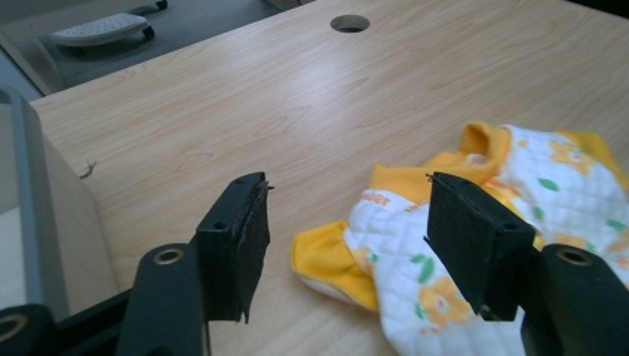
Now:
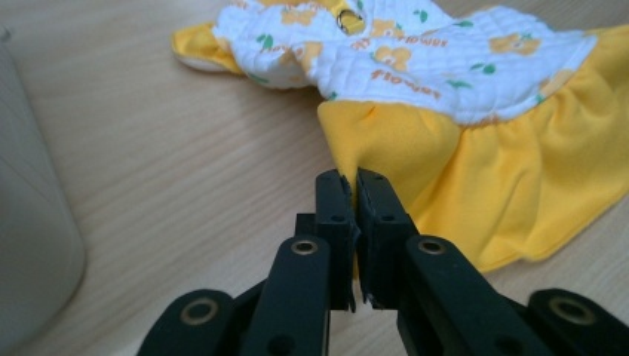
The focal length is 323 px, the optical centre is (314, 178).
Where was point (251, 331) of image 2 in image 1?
on the gripper
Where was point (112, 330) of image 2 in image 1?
out of view
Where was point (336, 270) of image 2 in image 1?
on the gripper
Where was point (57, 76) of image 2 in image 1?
[136, 224]
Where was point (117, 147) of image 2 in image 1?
hidden
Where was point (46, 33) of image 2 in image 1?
[125, 165]
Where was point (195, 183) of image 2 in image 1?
out of view
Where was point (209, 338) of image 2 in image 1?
on the gripper
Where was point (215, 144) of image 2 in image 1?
[310, 332]
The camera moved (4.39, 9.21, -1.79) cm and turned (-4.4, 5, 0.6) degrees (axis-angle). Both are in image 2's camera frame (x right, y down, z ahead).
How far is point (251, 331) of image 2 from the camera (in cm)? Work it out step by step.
In image 1: it moves with the camera, so can't triangulate
Estimated depth ≈ 5.0 cm
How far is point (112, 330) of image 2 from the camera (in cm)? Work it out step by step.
In image 1: out of view, so can't triangulate
Estimated depth ≈ 13.9 cm
